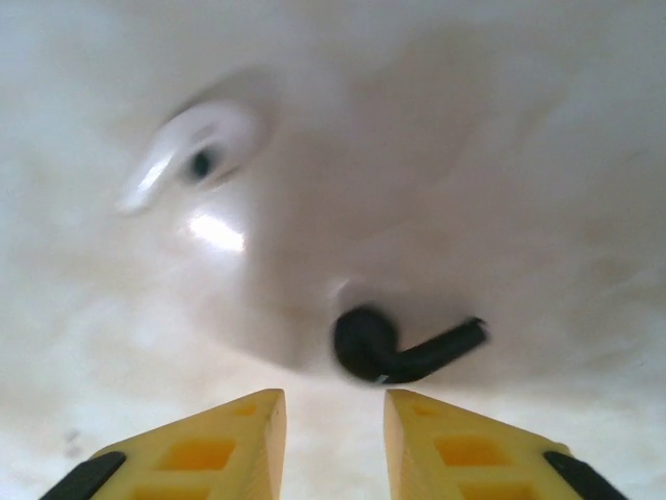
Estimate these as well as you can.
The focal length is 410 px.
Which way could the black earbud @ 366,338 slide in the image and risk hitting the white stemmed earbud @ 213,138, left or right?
left
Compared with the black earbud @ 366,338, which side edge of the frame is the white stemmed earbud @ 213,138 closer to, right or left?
left
